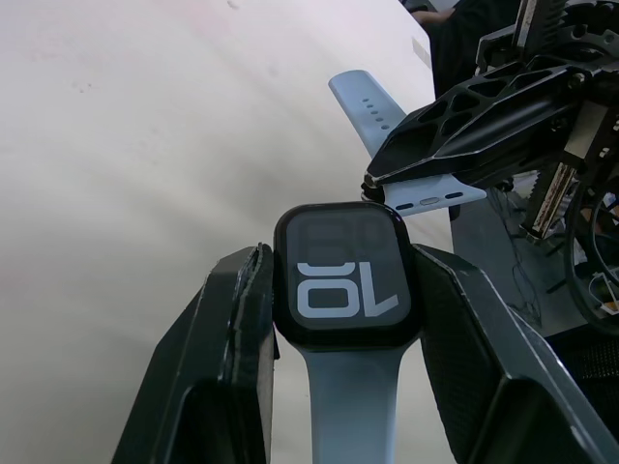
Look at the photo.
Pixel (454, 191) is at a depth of 11.0 cm.
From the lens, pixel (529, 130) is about 11.8 cm away.
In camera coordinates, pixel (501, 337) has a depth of 5.9 cm.
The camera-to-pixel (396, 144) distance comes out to 12.1 cm.
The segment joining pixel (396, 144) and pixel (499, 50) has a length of 7.3 cm.
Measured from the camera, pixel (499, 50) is 15.0 cm away.
